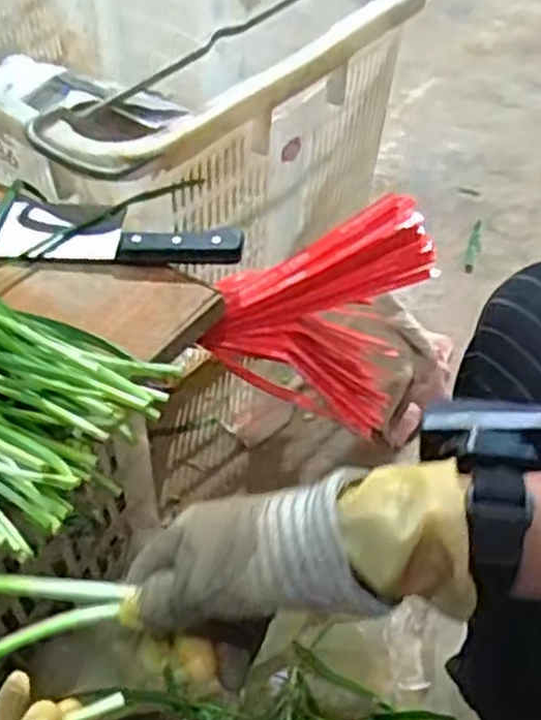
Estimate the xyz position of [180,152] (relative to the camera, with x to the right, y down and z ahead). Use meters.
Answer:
(-0.077, -0.172, 0.692)

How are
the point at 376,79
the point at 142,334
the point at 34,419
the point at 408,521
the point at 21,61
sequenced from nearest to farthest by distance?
the point at 408,521 → the point at 34,419 → the point at 142,334 → the point at 376,79 → the point at 21,61

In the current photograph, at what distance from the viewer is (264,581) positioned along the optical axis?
0.345 meters

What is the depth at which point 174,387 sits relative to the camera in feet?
3.069

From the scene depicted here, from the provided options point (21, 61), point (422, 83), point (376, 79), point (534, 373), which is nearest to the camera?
point (534, 373)

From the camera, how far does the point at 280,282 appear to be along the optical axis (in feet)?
2.138

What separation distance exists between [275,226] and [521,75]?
2.334 ft

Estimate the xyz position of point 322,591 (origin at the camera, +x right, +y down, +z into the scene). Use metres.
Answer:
(0.023, 0.102, 0.347)

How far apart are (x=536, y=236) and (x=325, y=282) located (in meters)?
0.570

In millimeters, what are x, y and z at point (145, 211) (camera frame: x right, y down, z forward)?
(-114, -133, 738)

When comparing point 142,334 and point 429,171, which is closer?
point 142,334

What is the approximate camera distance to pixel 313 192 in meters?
0.898

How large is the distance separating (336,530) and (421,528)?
0.116ft

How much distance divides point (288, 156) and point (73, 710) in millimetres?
618

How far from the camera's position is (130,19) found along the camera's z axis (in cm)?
126.7

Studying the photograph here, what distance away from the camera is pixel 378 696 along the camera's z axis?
0.672 metres

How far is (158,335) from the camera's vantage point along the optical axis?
1.877 feet

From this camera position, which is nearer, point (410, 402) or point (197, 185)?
point (197, 185)

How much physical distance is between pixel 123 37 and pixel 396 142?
0.455 meters

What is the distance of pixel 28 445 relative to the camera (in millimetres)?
465

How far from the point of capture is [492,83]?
1.365 metres

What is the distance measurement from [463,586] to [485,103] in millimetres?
1118

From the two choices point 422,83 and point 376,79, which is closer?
point 376,79
